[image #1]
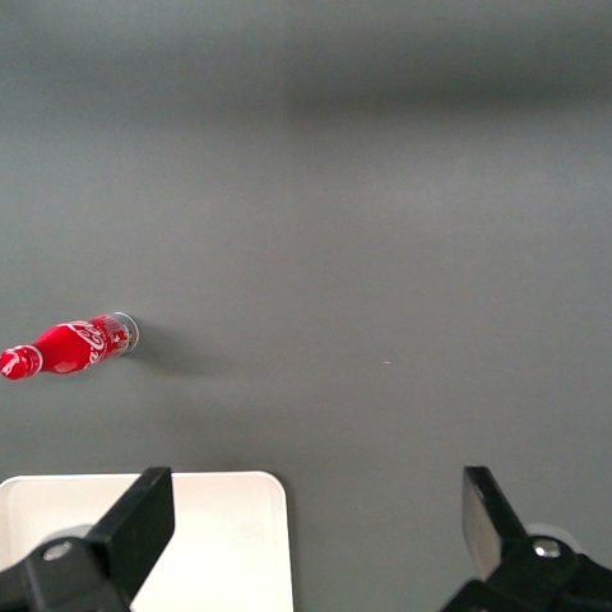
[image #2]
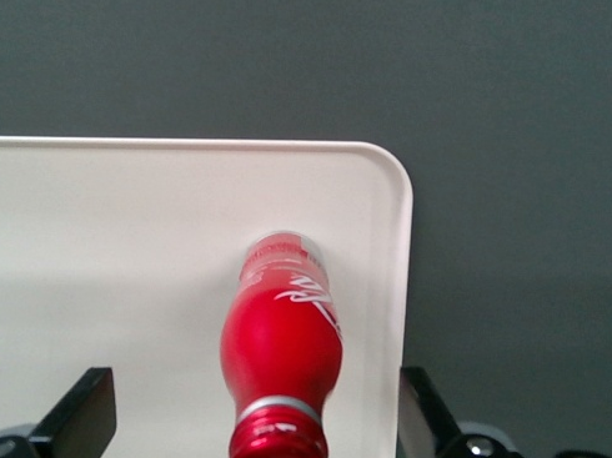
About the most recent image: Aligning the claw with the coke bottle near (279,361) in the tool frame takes 0.9 cm right and 0.2 cm up.
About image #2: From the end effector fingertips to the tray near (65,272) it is 19.8 cm.
